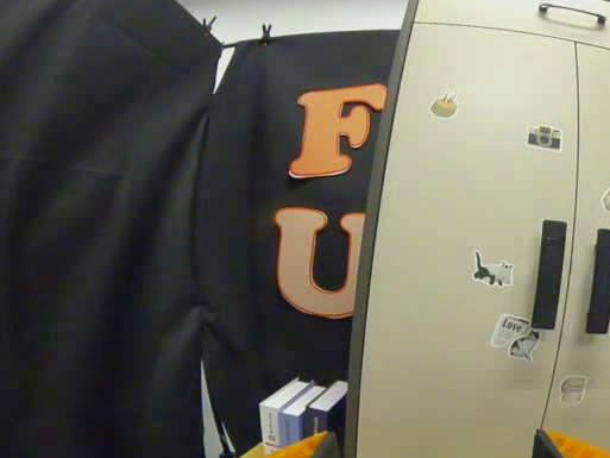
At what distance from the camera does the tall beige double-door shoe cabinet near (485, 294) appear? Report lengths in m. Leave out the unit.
0.42

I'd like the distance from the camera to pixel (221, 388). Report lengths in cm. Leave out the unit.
110

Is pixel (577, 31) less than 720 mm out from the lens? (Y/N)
Y

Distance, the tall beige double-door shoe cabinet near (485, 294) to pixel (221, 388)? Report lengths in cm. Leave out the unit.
97

